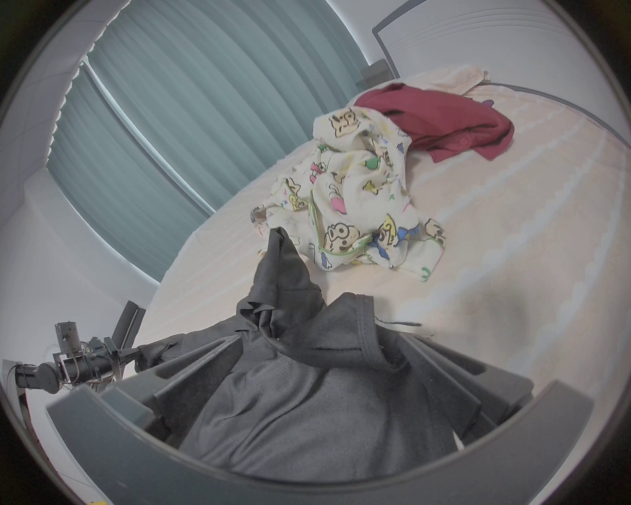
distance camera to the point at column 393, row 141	20.0 cm
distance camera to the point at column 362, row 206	15.1 cm
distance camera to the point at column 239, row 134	107.8 cm
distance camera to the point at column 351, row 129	18.8 cm
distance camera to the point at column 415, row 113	17.1 cm
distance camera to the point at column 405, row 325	12.0 cm
